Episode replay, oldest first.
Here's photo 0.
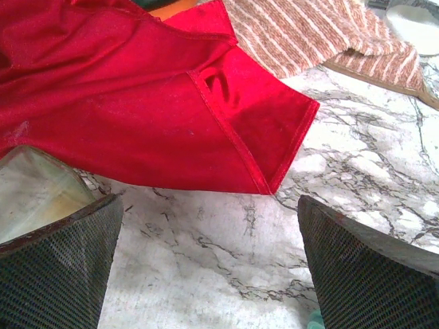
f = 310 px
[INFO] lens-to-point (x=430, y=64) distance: 354 mm
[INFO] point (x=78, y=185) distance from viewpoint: 195 mm
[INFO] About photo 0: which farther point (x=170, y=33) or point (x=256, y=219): point (x=170, y=33)
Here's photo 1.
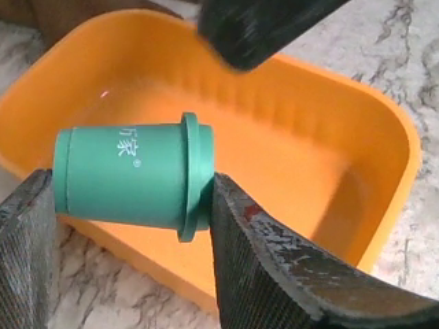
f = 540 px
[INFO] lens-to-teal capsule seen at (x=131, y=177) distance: 139 mm
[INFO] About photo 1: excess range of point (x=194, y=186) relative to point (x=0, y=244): 47 mm
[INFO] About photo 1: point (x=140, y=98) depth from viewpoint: 417 mm
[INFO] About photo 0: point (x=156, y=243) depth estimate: 217 mm
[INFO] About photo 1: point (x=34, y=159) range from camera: 374 mm
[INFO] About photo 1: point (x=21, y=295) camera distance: 89 mm
